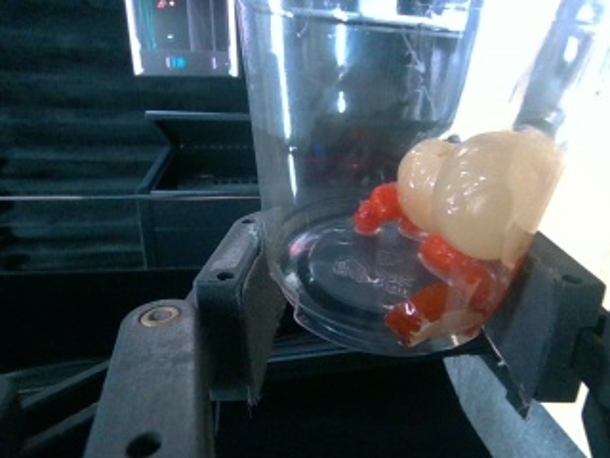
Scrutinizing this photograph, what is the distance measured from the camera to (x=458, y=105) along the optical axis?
5.8 cm

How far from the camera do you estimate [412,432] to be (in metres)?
1.291

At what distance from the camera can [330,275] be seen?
0.079 meters

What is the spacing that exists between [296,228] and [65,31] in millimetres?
2077

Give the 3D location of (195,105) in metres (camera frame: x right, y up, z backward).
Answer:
(-0.461, 0.524, -1.807)

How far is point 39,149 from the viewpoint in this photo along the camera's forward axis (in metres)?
1.935

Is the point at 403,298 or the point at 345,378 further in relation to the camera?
the point at 345,378

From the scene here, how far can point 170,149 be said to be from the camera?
5.835ft

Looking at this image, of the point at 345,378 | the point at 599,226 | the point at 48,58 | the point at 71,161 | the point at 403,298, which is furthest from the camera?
the point at 71,161

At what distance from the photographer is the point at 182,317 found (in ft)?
0.238

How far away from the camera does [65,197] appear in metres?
2.010

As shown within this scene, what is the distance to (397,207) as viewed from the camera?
0.069m

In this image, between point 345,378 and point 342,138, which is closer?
point 342,138

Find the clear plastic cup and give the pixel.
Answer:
(366,191)

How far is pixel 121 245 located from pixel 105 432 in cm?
221.3

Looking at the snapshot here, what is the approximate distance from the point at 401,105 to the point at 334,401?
1417 mm

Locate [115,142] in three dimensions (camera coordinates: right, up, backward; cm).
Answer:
(-83.6, 38.6, -191.3)

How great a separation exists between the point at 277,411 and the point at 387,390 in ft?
1.286
